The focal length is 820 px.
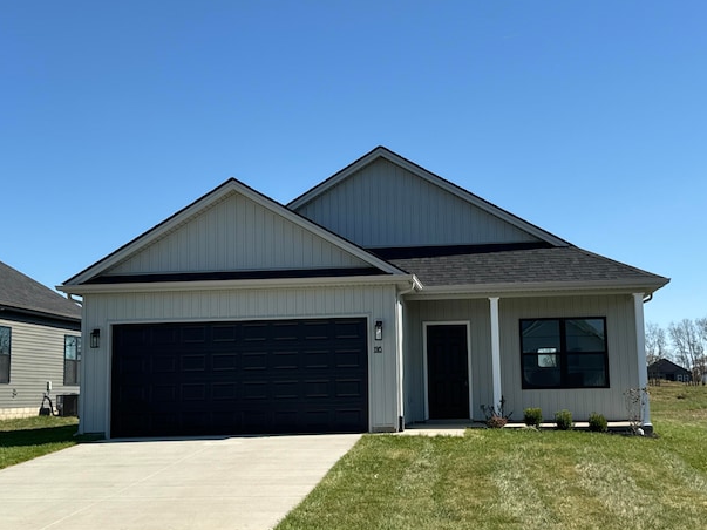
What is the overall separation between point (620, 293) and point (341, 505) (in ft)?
32.4

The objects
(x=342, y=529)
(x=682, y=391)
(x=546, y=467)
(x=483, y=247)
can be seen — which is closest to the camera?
(x=342, y=529)

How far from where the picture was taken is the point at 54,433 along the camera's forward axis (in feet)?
58.7

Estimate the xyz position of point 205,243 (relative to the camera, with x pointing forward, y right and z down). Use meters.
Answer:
(16.78, -3.01, -0.44)

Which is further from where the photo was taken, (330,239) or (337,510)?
(330,239)

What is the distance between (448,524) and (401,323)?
26.9 feet

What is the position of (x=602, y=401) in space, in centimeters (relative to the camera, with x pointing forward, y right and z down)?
(1760, 531, 291)

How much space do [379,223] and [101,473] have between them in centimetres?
1007

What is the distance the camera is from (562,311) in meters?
17.9

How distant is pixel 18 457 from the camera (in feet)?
45.2

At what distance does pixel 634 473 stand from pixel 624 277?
6.31 m

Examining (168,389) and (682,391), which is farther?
(682,391)

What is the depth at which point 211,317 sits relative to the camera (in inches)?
640

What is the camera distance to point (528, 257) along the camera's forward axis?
18653 millimetres

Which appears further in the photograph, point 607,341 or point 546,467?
point 607,341

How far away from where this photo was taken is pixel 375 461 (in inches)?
478

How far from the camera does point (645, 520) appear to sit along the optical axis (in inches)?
348

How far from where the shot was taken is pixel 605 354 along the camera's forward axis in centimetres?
1768

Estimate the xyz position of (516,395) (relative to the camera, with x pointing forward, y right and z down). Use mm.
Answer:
(17807, 3519, 2822)

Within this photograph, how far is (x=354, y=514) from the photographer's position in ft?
29.6

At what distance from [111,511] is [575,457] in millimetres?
6694

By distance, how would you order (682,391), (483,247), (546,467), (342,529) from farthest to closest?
(682,391) → (483,247) → (546,467) → (342,529)

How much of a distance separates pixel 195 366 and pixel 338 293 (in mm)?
3178
